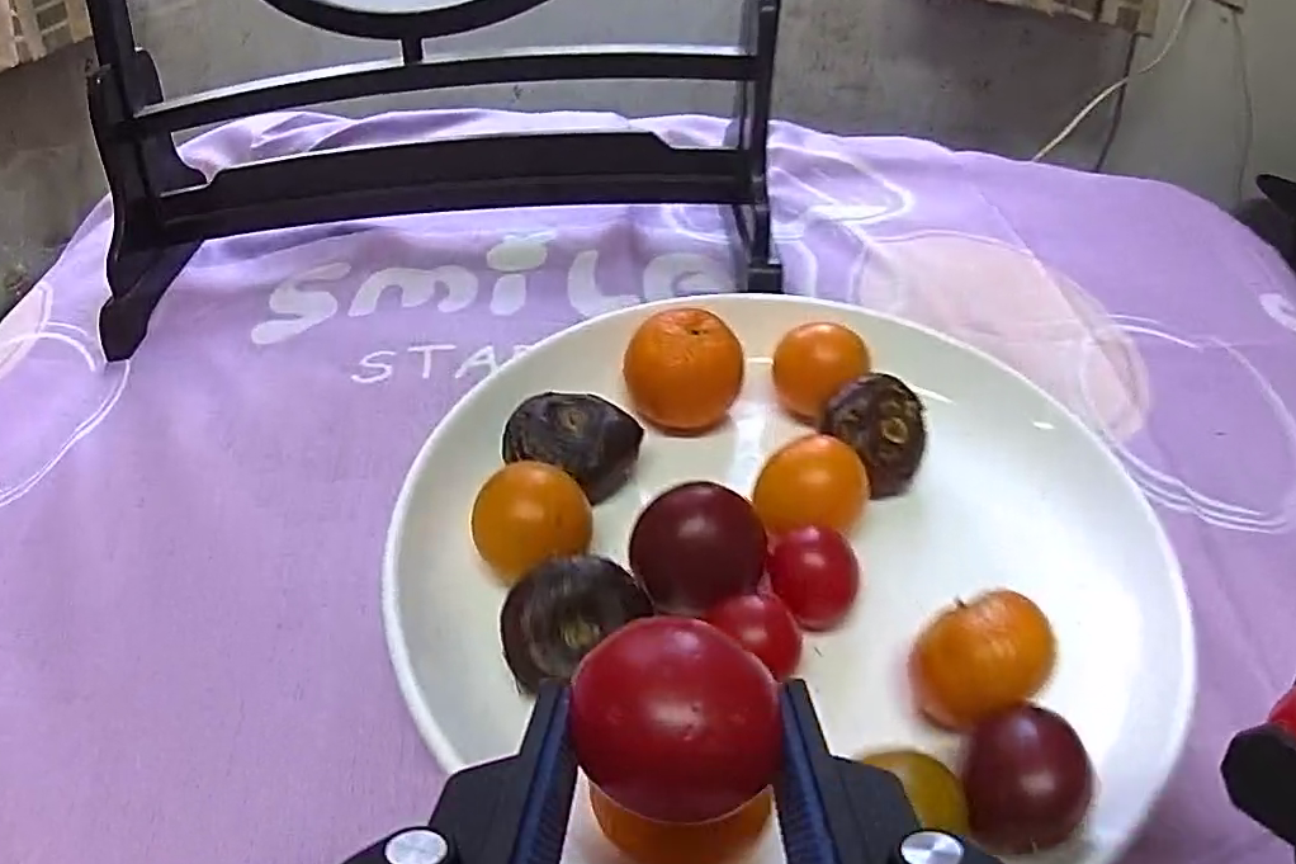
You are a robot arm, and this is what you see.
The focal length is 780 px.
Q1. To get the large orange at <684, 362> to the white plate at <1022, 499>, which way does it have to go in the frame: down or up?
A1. down

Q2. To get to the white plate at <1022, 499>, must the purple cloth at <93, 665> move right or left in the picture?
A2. right

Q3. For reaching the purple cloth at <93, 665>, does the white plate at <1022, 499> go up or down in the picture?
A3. down

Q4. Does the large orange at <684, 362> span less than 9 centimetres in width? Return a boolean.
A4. true

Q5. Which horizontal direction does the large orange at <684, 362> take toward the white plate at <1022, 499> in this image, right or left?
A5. right

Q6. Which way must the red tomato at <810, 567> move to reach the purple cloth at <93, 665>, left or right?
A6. left

